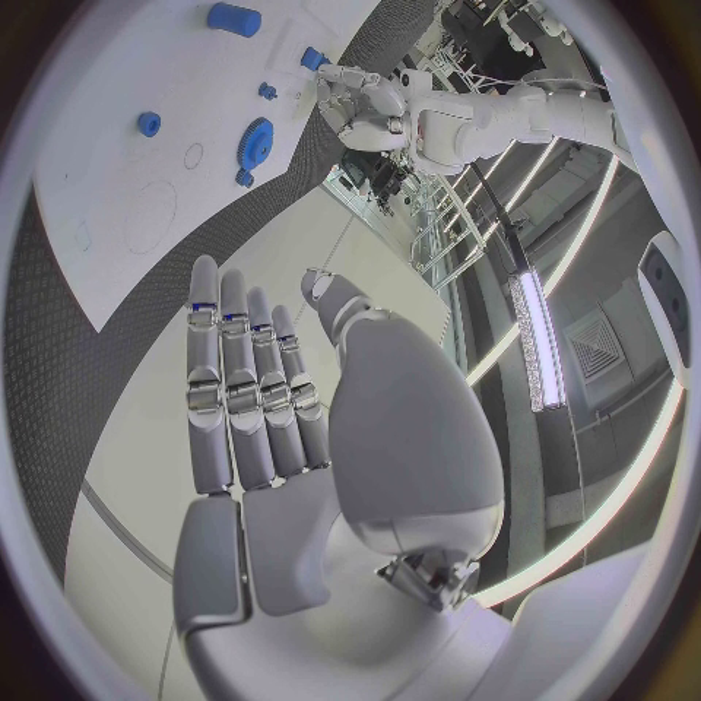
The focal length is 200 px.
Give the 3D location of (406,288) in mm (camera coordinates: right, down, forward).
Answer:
(375, -290, 1115)

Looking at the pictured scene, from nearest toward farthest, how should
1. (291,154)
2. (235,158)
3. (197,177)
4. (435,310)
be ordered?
(197,177) → (235,158) → (291,154) → (435,310)

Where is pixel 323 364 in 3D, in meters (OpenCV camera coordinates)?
(-0.096, 0.058, 0.935)

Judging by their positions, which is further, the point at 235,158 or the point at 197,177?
the point at 235,158

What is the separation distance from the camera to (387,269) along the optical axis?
3.540 feet

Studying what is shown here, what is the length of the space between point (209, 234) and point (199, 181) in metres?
0.101

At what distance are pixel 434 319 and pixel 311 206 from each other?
0.914 metres

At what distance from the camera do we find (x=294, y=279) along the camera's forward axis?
927mm

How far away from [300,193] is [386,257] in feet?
2.146

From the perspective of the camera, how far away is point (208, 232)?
0.237 meters

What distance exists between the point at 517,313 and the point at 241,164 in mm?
732

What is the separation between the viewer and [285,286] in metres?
0.914

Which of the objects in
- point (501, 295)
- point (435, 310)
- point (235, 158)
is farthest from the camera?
point (501, 295)

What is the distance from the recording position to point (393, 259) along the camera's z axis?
108.6 centimetres

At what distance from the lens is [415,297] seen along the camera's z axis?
3.724 feet

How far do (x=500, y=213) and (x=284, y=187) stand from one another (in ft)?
2.284

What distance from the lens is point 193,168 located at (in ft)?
0.438

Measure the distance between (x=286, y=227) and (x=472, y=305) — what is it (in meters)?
2.116

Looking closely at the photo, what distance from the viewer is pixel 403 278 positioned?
1108 mm

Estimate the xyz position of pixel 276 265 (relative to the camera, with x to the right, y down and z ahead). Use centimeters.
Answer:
(-32.3, -32.6, 88.6)

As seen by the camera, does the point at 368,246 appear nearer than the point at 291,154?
No

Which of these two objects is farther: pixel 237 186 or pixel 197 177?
pixel 237 186

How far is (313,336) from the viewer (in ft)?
3.030
